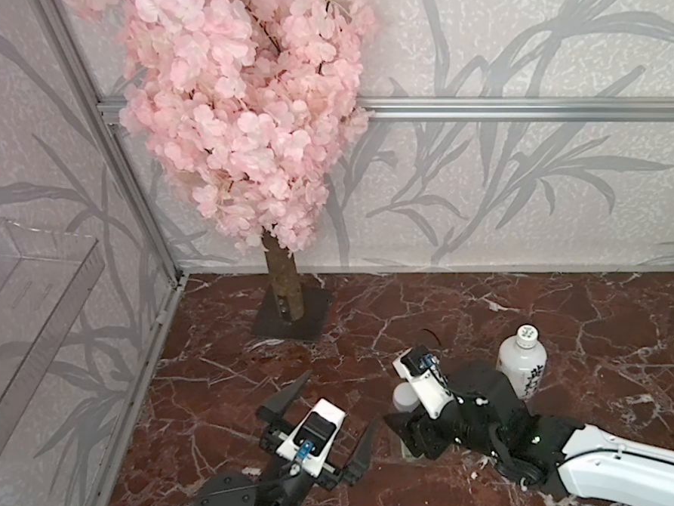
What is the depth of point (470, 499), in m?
0.906
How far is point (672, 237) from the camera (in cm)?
121.4
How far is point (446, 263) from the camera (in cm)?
126.6
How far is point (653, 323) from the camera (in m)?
1.143
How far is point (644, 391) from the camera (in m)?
1.038
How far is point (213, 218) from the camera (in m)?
0.749
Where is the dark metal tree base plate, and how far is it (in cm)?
(270, 322), 113.5 cm
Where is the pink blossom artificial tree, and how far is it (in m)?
(267, 127), 0.650 m
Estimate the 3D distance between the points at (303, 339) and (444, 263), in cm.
36.9
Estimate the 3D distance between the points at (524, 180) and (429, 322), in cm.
34.2
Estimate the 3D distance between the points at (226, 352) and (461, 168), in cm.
58.7
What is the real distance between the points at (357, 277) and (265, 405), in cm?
63.7
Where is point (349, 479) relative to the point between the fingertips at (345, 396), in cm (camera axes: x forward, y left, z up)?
-3.0, -0.8, -9.3
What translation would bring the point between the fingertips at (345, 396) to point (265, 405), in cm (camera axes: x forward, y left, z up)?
-6.3, 8.2, -0.1
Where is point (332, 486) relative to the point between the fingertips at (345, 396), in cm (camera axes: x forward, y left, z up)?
-5.4, 0.8, -9.4
